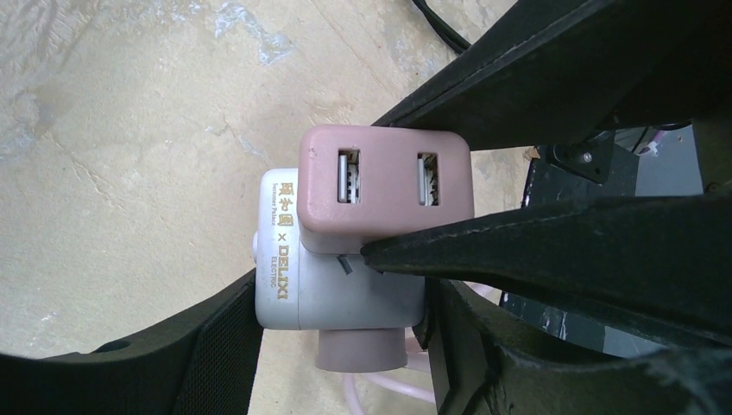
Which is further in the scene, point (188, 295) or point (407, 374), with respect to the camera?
point (407, 374)

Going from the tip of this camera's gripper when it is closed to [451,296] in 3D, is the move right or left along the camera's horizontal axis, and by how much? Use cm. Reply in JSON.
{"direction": "right", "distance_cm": 3.2}

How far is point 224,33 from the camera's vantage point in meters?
0.27

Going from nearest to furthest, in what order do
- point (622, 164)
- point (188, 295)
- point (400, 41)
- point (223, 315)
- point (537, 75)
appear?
point (537, 75)
point (223, 315)
point (188, 295)
point (400, 41)
point (622, 164)

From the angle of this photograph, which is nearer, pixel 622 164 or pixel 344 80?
pixel 344 80

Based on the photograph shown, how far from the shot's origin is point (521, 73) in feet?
0.22

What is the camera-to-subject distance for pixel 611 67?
0.210 ft

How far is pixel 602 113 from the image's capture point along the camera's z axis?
0.261ft

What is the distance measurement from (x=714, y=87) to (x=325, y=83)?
252 millimetres

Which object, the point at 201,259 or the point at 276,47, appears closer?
the point at 201,259

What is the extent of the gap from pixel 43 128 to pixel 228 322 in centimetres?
22.2

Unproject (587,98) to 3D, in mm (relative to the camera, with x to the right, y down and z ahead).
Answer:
(44, -23, 74)

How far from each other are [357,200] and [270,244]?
1.93 inches

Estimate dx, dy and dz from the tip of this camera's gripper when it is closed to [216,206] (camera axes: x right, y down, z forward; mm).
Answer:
(-98, -27, 103)

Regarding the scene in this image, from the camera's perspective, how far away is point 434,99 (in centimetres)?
8.3

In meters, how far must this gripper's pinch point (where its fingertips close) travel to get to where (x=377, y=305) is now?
0.03

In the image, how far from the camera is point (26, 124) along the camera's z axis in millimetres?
222

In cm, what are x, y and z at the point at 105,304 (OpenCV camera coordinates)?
(-16.1, 5.7, 22.2)

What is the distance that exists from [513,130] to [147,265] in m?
0.23

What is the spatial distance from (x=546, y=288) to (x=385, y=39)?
0.30 meters

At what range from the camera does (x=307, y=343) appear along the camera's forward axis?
258 millimetres

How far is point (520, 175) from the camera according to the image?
0.34 metres

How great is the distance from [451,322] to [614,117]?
67 mm

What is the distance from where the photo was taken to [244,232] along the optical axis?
255 mm

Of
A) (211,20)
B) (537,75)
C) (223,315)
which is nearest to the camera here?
(537,75)

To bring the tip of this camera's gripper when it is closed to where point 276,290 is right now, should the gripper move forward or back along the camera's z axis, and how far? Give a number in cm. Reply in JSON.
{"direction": "back", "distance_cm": 3.0}

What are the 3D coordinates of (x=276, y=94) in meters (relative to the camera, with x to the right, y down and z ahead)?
(-0.071, -0.086, 0.275)
